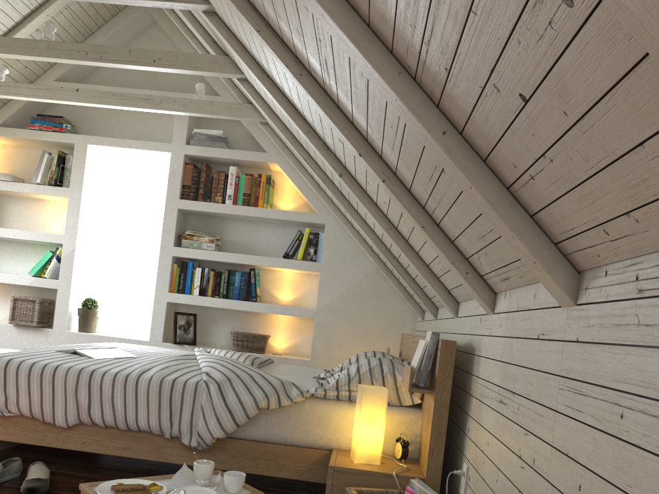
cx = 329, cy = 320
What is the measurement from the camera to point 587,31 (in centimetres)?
53

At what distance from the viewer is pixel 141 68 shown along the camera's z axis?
2828mm

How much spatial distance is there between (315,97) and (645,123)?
3.85 ft

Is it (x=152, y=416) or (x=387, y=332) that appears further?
(x=387, y=332)

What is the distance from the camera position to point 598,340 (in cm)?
84

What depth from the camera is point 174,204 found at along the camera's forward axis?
3.94 meters

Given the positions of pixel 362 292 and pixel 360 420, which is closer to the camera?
pixel 360 420

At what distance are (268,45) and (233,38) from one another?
2.39ft

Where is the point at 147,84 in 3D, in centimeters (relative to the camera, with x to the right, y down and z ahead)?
(-134, -174, 417)

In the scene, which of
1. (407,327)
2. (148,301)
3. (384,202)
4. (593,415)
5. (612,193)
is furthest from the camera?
(148,301)

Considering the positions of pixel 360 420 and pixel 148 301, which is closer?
pixel 360 420

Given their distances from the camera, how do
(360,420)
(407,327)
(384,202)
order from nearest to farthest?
(360,420) → (384,202) → (407,327)

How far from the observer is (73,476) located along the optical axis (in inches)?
87.8

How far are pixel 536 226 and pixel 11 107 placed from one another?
4.25 metres

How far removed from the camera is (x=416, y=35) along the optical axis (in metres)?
0.84

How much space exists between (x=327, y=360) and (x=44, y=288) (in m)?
2.19

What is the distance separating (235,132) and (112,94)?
0.94 metres

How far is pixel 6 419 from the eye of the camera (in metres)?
2.12

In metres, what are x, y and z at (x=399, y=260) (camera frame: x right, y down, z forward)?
(0.34, -0.29, 2.72)

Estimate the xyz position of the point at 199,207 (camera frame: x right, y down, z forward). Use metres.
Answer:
(-0.90, -0.79, 3.93)

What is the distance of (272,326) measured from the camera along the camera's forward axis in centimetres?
409

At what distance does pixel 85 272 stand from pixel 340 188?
2.36m

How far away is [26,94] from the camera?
346 centimetres
